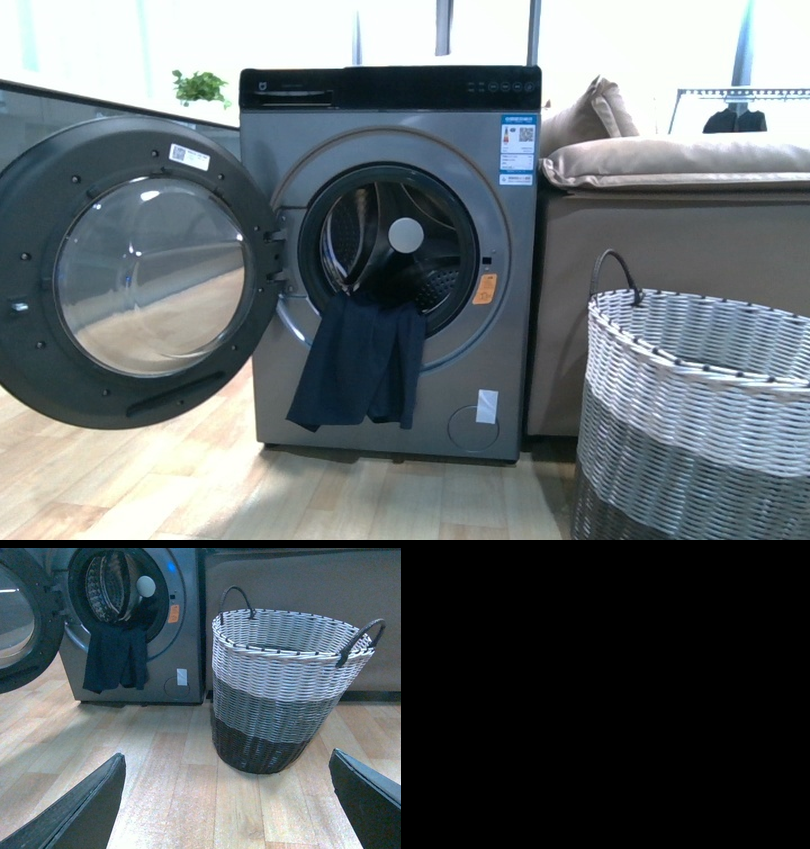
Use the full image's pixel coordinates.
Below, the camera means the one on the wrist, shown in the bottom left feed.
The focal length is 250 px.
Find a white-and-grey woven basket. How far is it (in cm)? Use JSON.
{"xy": [282, 686], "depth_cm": 61.3}
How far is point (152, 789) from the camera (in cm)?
76.9
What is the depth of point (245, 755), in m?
0.783
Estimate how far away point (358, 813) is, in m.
0.085
